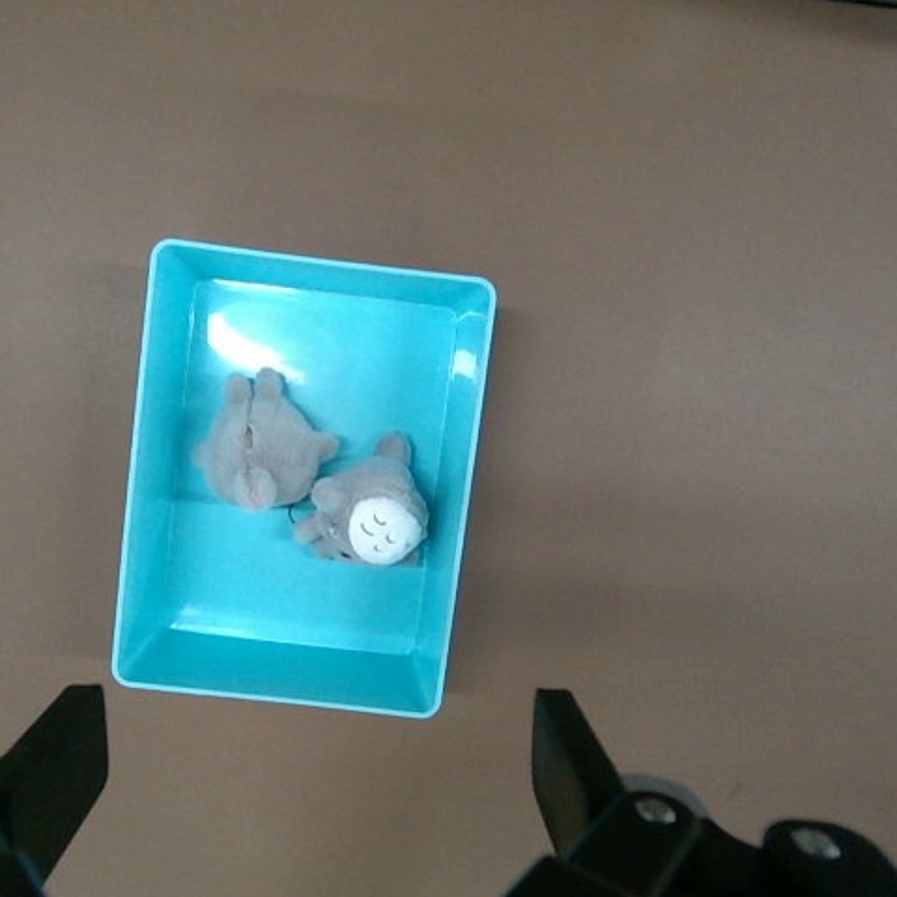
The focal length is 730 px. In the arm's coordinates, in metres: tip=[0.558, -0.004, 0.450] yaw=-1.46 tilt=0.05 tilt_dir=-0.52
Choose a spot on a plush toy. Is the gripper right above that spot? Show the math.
Plush toy: pixel (260, 456)
Going straight down, the gripper lands at: (336, 514)
Offset right in the picture ≈ -0.055 m
Offset up in the picture ≈ 0.045 m
Picture right, in the arm's axes = (cos(yaw), sin(yaw)) = (cos(-1.46), sin(-1.46)) = (0.111, -0.994)
Picture up, in the arm's axes = (-sin(yaw), cos(yaw)) = (0.994, 0.111)
Move = offset right * picture right + offset up * picture up = -0.055 * (0.111, -0.994) + 0.045 * (0.994, 0.111) = (0.039, 0.060) m
Goal = tip + move = (0.558, -0.004) + (0.039, 0.060) = (0.597, 0.056) m
Distance to move = sqrt(0.039^2 + 0.060^2) = 0.072 m
Lined up (within 0.02 m)? 0.072 >= 0.02, so no
